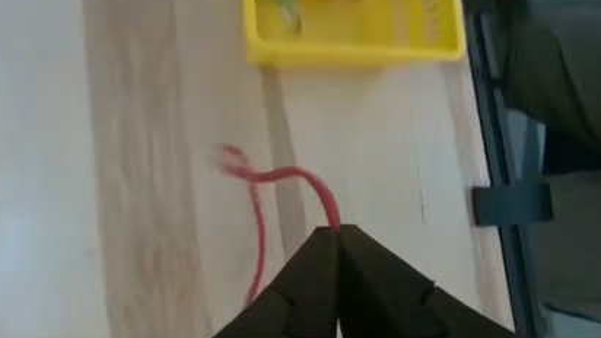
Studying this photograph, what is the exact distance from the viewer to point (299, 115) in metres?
0.27

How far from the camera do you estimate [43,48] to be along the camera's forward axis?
23.0cm

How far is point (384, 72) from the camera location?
11.38 inches

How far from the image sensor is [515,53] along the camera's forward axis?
304 mm

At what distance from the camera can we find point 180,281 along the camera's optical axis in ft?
0.77

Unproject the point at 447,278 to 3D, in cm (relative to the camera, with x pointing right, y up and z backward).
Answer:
(8.8, -6.6, -28.4)

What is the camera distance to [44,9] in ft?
0.76

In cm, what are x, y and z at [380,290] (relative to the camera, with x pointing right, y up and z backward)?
(1.2, -1.9, -7.3)

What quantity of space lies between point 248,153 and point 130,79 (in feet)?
0.24

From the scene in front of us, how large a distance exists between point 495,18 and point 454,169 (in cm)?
10.3

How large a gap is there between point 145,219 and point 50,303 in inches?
2.22

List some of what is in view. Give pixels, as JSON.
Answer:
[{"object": "red rubber band", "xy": [260, 245]}]

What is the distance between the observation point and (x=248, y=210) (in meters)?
0.25

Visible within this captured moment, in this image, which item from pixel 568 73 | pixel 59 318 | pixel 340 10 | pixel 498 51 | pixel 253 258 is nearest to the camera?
pixel 59 318

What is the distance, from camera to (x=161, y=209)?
238 millimetres

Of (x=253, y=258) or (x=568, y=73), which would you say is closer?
(x=253, y=258)

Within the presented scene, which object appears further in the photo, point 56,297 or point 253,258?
point 253,258

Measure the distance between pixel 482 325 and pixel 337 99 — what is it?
22.3cm
